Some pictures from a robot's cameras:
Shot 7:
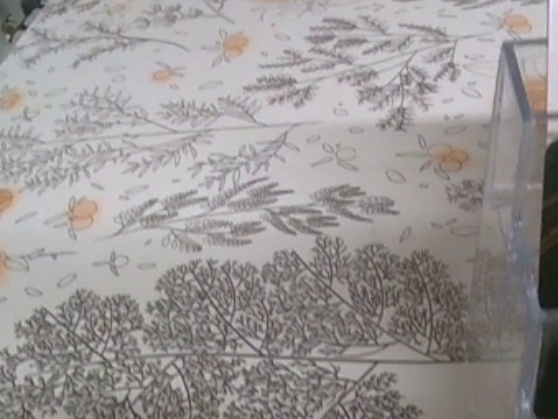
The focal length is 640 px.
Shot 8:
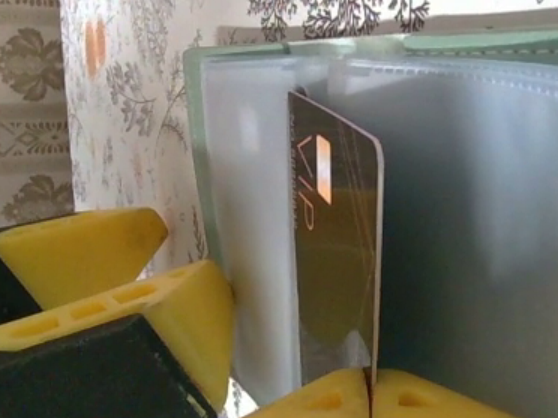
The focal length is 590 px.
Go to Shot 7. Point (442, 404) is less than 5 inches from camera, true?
no
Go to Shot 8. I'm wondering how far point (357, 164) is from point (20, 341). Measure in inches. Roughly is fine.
They're about 3 inches apart.
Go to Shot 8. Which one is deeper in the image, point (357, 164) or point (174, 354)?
Point (174, 354).
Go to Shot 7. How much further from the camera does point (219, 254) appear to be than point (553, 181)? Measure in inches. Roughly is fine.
5 inches behind.
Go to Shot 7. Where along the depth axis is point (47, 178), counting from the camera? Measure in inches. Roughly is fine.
Roughly 11 inches from the viewpoint.
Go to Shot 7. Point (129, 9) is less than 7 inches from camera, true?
no
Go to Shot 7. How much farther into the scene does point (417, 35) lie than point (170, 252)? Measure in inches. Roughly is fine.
3 inches farther.
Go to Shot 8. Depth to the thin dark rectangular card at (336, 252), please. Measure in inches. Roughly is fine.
The depth is 4 inches.
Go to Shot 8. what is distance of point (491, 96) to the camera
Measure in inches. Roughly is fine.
Point (491, 96) sits about 3 inches away.
